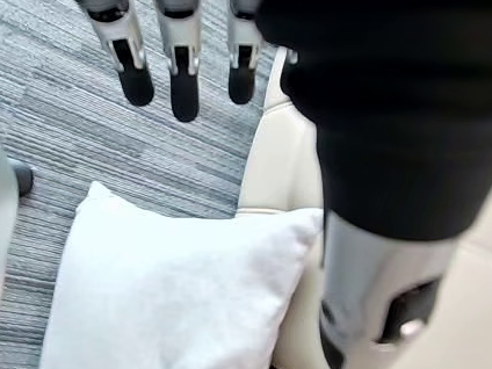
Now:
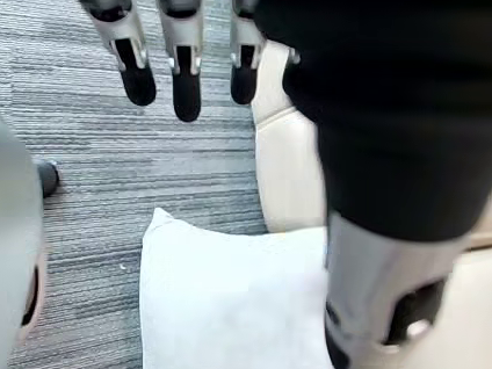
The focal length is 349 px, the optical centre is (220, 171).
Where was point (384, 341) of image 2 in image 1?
on the gripper
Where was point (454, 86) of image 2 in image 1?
on the gripper
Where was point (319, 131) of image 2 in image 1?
on the gripper
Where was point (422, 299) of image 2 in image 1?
on the gripper
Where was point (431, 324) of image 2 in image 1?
on the gripper
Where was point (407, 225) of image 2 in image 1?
on the gripper
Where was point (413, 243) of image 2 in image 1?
on the gripper
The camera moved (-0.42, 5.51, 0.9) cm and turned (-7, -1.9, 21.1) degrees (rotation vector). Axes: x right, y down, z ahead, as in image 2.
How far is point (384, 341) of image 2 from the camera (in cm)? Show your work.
In image 1: it moves with the camera, so can't triangulate
Estimated depth: about 7.8 cm
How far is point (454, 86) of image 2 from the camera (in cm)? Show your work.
In image 1: it moves with the camera, so can't triangulate
Estimated depth: about 4.9 cm
